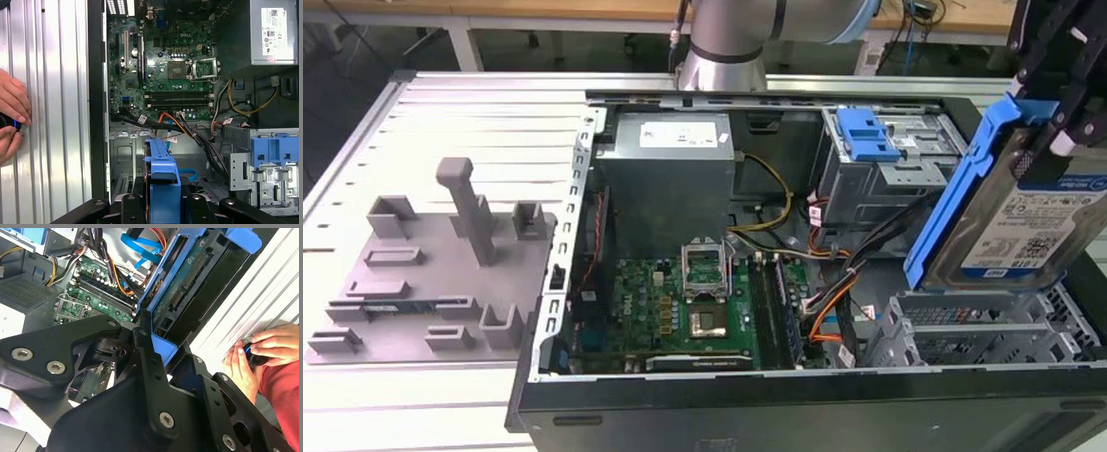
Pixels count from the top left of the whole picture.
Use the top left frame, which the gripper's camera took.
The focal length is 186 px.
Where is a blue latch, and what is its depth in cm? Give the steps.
Position in the image: (273, 149)
Edge pixels: (274, 137), (275, 164)
Size in pixels = sqrt((275 - 274)^2 + (164 - 137)^2) = 27 px
Actual size: about 4.3 cm
Depth = focal length * actual size / size in pixels = 186 * 4.3 / 27 = 29.6 cm
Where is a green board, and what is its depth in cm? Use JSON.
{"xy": [173, 60], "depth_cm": 43.5}
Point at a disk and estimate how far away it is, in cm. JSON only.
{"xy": [164, 173], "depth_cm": 12.8}
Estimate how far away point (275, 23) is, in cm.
30.1
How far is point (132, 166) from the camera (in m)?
0.443
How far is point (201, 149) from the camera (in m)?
0.458
